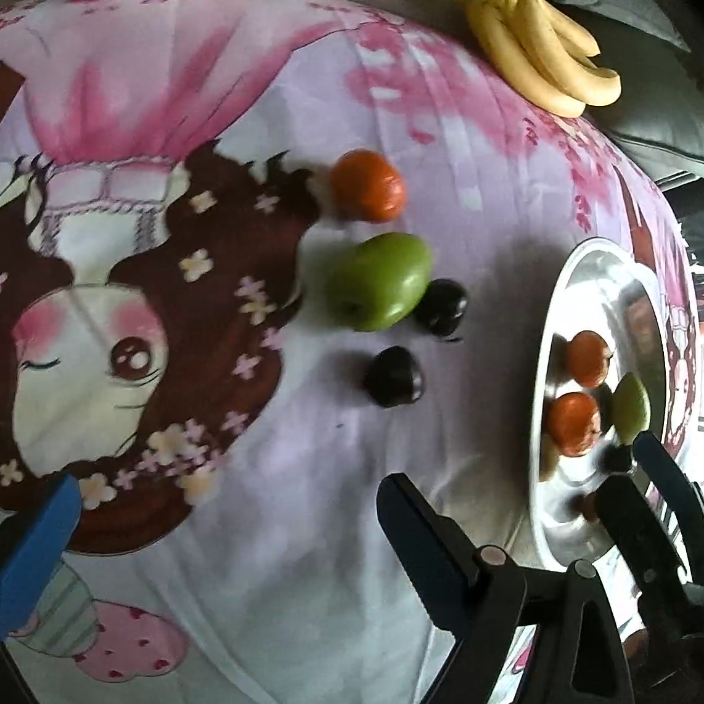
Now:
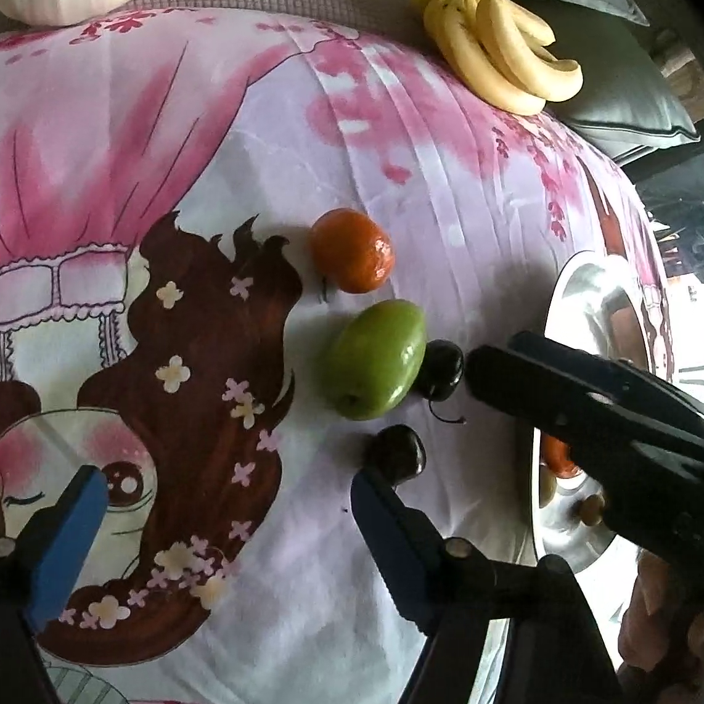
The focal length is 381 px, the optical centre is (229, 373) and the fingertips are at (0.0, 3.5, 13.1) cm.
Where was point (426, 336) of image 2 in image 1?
[432, 270]
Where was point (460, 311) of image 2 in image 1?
[470, 264]
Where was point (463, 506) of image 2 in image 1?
[462, 455]
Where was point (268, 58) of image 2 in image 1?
[315, 30]
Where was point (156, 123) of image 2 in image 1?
[209, 71]
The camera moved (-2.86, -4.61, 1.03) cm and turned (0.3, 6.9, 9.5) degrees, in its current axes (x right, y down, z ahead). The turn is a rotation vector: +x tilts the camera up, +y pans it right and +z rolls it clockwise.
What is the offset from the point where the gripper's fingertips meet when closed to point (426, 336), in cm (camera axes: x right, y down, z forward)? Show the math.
In image 1: (432, 270)
Lens distortion: too large to triangulate
Depth ≈ 17.7 cm
Right of the camera ≈ 10.2 cm
Down from the camera ≈ -1.9 cm
From the fingertips = (right, down, depth) − fingertips = (10.2, -1.9, 17.7) − (0.0, 3.5, 13.1) = (10.2, -5.4, 4.6) cm
Is that point where the fingertips would close? no
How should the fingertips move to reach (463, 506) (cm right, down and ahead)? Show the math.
In image 1: (462, 455)
Lens distortion: too large to triangulate
Depth ≈ 18.1 cm
Right of the camera ≈ 13.7 cm
Down from the camera ≈ 7.7 cm
From the fingertips = (right, down, depth) − fingertips = (13.7, 7.7, 18.1) − (0.0, 3.5, 13.1) = (13.7, 4.2, 5.0) cm
Is that point where the fingertips would close? no
